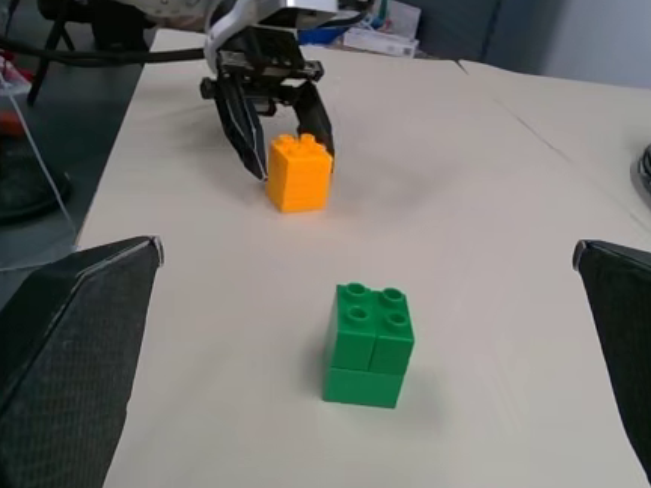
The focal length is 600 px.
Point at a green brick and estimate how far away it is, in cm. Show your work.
Position in the image: (345, 386)
Opposite edges: (324, 383), (398, 392)
Apparent size = √((398 − 324)² + (392 − 383)²) = 75 px
Physical size ≈ 2.9 cm
Distance from the camera = focal length × physical size ÷ apparent size = 600 × 2.9 ÷ 75 = 23.2 cm
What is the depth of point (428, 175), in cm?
44.5
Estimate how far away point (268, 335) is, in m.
0.261
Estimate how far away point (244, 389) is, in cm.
23.2
